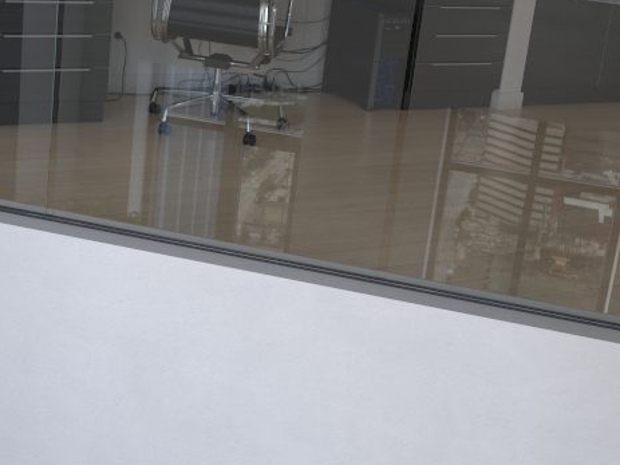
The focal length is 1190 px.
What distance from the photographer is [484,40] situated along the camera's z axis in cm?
311

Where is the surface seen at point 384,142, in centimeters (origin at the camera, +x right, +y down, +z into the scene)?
(20, -24, 325)

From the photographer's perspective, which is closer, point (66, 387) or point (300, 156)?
point (300, 156)

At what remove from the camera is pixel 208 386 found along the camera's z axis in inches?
137

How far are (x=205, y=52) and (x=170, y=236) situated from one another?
22.0 inches

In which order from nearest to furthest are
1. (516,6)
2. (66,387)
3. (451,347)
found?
(516,6) < (451,347) < (66,387)

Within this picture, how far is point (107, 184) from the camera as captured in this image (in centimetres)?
346

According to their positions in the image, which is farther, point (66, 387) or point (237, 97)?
point (66, 387)

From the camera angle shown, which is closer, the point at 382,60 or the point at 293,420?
the point at 382,60

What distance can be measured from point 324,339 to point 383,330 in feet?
0.56

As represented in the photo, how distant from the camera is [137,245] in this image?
3.42 m

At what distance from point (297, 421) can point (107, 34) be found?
1233 millimetres

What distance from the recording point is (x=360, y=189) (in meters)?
3.30

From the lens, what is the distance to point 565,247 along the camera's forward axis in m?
3.23

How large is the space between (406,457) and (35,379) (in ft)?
3.73

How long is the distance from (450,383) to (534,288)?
34cm

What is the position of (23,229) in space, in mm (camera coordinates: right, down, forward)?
(-846, -7, 3455)

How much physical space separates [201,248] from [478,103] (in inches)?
35.3

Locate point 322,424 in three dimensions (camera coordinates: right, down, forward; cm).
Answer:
(3, 54, 342)

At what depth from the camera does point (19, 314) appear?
3.54 meters

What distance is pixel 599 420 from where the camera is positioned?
324cm

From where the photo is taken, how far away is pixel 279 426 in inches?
136

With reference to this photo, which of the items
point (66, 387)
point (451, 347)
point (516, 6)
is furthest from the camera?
point (66, 387)
